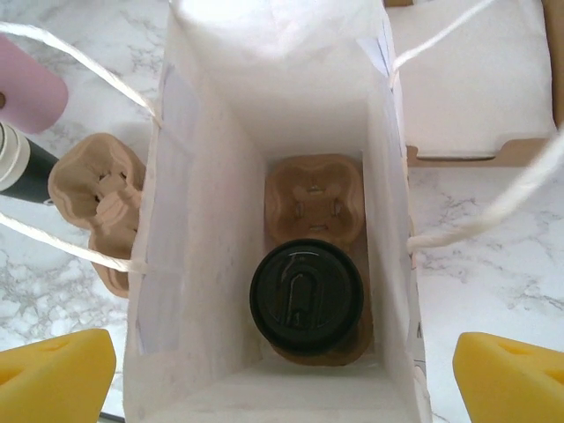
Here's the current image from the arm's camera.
- Taking the top-left corner as the origin, which would have the minimum y pixel coordinate, the brown cardboard carrier or the takeout coffee?
- The brown cardboard carrier
- If the gripper traveled in a straight line from the camera to each object, which trip would be shorter, the takeout coffee or the brown cardboard carrier?
- The takeout coffee
- If a second camera were placed far out along the first camera's view direction, facing back at it, which object would it see as closer, the brown cardboard carrier or the takeout coffee?
- The brown cardboard carrier
